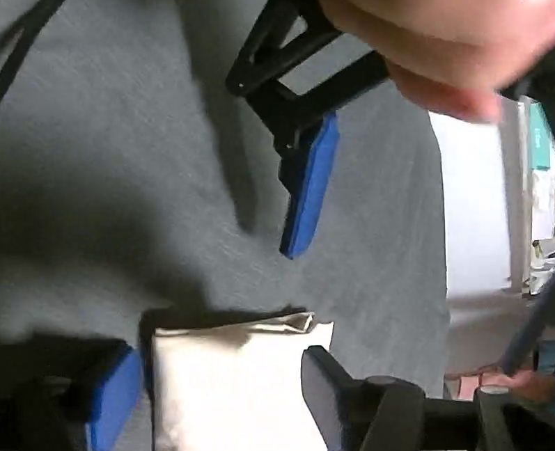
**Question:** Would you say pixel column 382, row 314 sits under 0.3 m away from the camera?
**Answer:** no

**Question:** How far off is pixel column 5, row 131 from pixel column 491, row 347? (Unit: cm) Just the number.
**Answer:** 164.5

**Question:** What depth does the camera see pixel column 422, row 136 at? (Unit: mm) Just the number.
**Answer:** 626

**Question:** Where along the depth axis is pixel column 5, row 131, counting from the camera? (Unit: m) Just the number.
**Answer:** 0.112

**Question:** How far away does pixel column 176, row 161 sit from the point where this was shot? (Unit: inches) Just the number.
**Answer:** 6.7

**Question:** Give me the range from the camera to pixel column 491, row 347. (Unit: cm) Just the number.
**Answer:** 151.7

